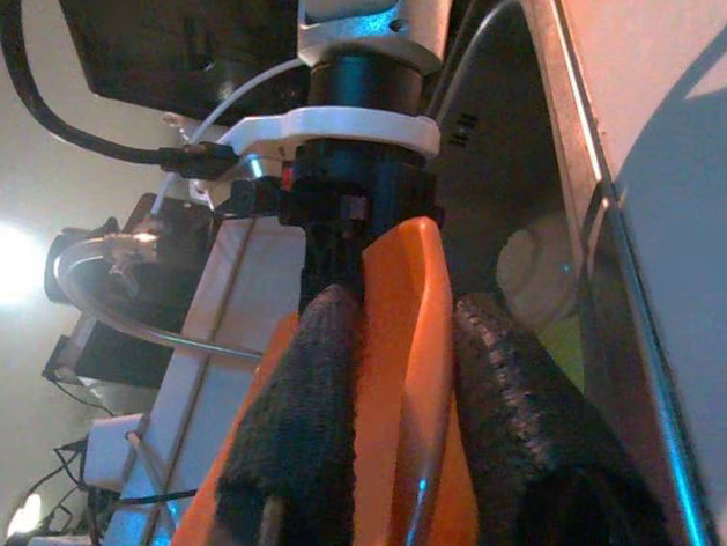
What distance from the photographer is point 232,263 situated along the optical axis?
645mm

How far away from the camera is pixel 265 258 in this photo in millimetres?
686

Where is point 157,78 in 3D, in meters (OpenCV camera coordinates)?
(-0.279, -0.264, 0.632)

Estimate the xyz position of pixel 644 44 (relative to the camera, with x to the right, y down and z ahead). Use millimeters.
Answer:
(114, -92, 187)

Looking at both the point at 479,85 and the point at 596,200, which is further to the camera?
the point at 479,85

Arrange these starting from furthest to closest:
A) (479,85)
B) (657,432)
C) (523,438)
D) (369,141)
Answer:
(479,85) → (369,141) → (657,432) → (523,438)

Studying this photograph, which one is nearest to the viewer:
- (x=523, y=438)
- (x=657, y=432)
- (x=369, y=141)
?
(x=523, y=438)

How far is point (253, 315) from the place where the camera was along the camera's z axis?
24.84 inches

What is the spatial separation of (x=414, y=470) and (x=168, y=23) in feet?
2.067

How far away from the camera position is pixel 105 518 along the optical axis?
19.40 inches

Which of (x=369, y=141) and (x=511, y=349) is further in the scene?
(x=369, y=141)

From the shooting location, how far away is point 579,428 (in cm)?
6.0

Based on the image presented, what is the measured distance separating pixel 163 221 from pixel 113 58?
0.349 m

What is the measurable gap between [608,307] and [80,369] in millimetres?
735

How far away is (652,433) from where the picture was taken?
0.132 metres

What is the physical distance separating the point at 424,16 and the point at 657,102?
0.091 metres

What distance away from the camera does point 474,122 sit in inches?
19.85

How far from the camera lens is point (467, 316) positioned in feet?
0.286

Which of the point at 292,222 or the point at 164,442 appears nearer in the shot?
the point at 292,222

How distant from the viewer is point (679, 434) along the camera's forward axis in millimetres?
126

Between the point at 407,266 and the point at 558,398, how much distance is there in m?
0.068

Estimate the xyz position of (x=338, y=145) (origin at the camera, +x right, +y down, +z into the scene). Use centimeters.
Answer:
(-0.9, -4.6, 16.9)

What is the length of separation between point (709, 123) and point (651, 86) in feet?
0.131
